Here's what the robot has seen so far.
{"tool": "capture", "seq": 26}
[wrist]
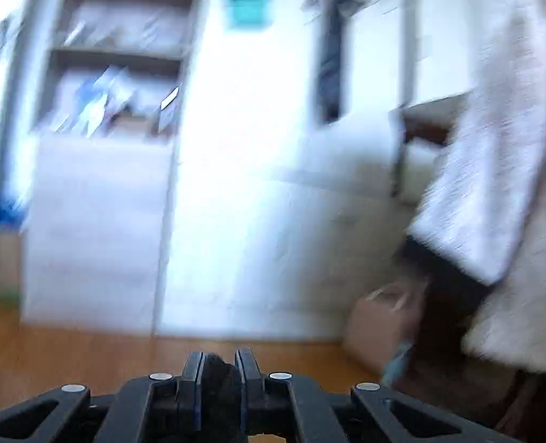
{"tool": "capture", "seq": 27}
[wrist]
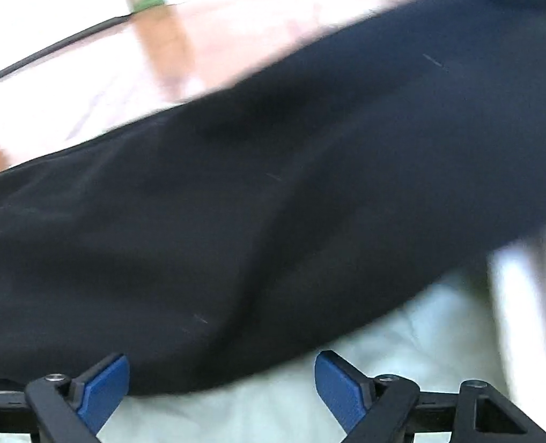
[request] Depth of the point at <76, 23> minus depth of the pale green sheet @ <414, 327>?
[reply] 104.4 cm
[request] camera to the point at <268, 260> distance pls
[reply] 19.5 cm
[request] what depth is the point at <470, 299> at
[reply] 18.0 cm
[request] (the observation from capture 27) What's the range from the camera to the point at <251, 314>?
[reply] 18.7 cm
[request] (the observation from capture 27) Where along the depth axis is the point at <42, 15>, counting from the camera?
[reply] 118.9 cm
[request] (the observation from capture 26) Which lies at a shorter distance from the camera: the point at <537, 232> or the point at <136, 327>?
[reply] The point at <537, 232>
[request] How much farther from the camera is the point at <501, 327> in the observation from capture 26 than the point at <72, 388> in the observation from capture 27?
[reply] 33.6 cm
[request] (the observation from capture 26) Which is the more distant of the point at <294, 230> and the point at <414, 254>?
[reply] The point at <294, 230>
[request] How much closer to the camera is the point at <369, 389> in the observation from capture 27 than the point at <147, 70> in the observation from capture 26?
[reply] 128.2 cm
